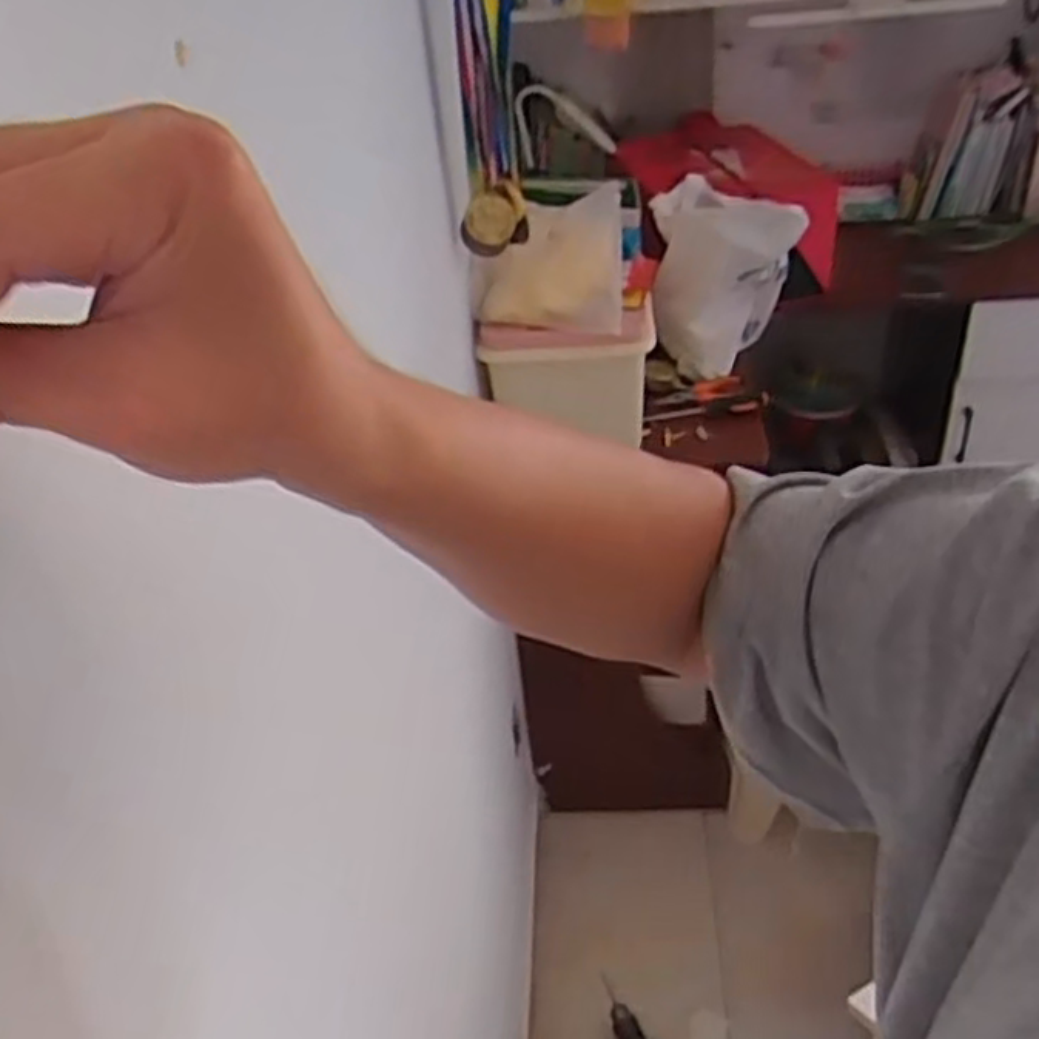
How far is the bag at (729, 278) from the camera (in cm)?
157.1
